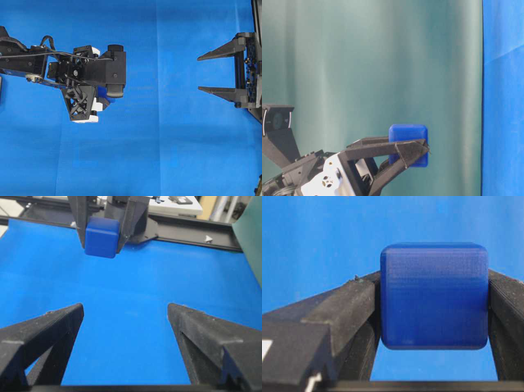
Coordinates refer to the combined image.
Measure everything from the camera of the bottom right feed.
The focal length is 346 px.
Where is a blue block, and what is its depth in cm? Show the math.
Location: (433, 295)
Endpoints: (380, 296), (487, 296)
Span in the image = 487 - 380 = 107 px
True span ~ 4.2 cm
Depth = focal length * true span / span in the image = 346 * 4.2 / 107 = 13.6 cm
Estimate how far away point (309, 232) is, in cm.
34.6
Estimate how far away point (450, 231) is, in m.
0.35
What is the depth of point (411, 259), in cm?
13.4
